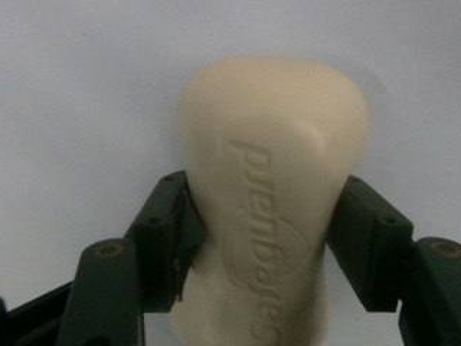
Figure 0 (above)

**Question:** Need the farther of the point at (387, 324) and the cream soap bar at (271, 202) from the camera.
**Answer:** point at (387, 324)

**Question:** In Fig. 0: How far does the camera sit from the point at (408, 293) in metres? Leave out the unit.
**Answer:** 0.07

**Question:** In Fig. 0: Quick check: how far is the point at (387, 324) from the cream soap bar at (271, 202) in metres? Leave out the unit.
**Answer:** 0.09

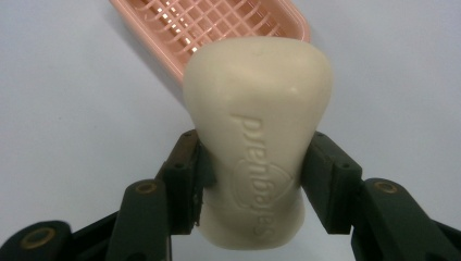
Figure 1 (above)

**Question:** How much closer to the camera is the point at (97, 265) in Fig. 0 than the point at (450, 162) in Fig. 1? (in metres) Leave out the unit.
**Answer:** 0.12

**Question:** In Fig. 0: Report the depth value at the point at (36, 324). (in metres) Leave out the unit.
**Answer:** 0.06

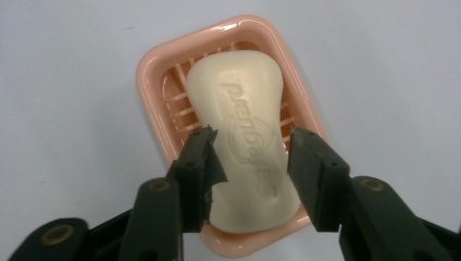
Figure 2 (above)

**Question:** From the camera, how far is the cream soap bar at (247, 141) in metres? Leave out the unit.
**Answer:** 0.10

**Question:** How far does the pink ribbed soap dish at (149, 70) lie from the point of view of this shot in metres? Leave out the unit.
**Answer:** 0.13

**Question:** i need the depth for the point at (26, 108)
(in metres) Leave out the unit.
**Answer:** 0.15

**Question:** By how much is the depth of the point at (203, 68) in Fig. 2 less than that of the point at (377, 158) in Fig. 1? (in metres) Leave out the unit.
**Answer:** 0.05

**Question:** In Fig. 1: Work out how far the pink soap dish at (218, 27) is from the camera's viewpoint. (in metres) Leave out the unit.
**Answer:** 0.17

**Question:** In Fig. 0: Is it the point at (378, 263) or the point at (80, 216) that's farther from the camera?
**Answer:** point at (80, 216)

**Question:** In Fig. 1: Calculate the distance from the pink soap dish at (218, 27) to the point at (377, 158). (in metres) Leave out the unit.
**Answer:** 0.16

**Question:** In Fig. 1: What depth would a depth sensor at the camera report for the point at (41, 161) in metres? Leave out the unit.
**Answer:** 0.16

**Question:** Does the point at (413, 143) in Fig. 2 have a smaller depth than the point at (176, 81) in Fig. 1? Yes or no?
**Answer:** No.

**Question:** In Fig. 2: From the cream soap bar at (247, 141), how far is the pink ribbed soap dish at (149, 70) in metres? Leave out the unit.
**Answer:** 0.07

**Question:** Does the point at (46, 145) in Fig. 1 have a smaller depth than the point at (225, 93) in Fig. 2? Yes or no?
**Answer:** No.

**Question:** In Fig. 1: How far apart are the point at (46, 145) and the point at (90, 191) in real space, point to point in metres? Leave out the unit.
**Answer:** 0.05

